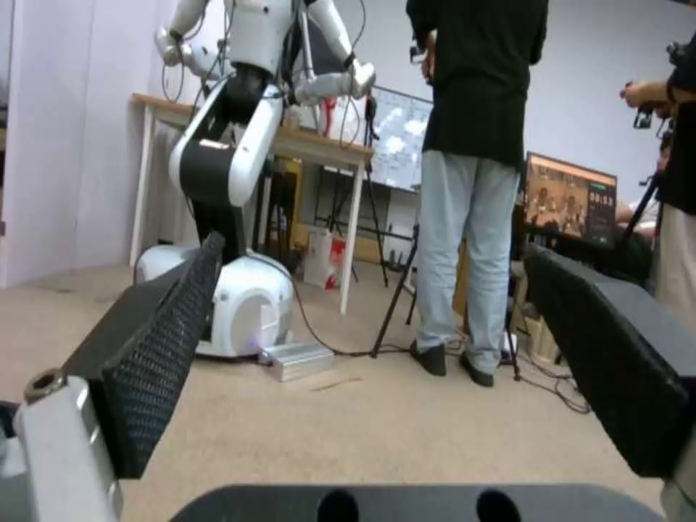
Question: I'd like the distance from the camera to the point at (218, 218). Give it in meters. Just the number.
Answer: 1.16

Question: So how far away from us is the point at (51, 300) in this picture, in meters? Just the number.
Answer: 1.28

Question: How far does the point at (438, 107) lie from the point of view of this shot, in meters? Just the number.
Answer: 1.31

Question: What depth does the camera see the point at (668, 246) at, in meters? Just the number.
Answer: 1.28

